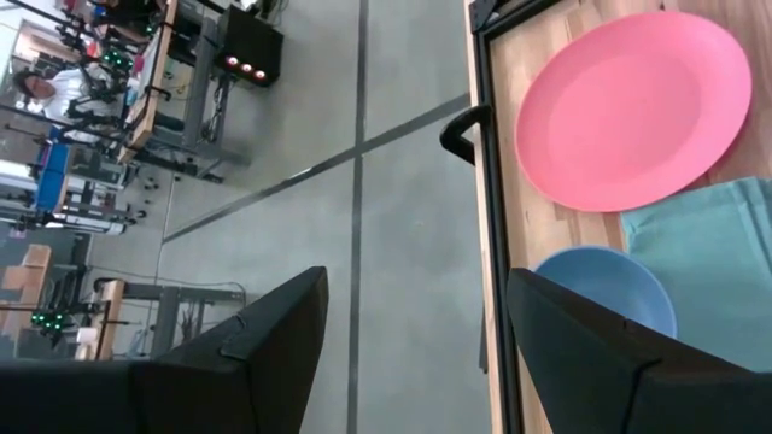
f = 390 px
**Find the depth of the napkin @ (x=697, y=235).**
Approx. 39.7 centimetres

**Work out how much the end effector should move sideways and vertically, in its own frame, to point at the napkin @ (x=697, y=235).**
Right by 30.7 centimetres, down by 9.5 centimetres

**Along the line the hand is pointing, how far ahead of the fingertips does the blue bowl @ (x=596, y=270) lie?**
Approx. 28.6 centimetres

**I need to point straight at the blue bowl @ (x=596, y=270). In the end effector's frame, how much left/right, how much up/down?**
Right by 21.6 centimetres, down by 14.2 centimetres

